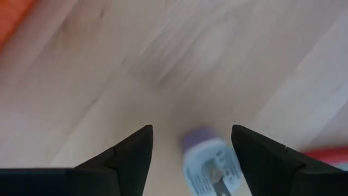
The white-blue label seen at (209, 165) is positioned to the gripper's right.
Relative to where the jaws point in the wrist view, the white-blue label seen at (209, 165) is 3 centimeters down.
